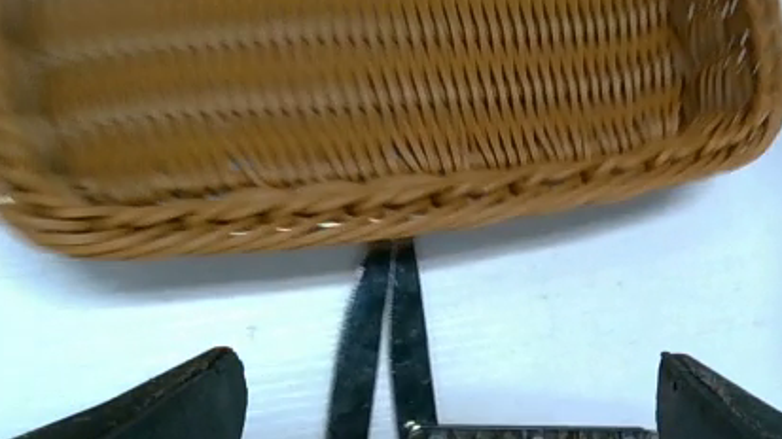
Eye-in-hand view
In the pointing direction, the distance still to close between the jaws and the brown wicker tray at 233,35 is 16.6 cm.
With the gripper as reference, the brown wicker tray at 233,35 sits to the left.
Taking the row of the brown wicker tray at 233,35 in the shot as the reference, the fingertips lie below it.
